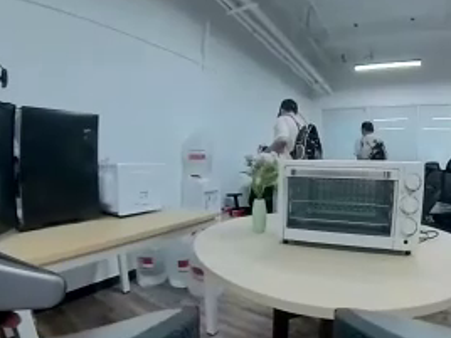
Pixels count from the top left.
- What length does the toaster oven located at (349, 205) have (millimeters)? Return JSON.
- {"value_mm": 442}
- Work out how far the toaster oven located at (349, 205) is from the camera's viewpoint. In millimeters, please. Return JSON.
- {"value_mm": 783}
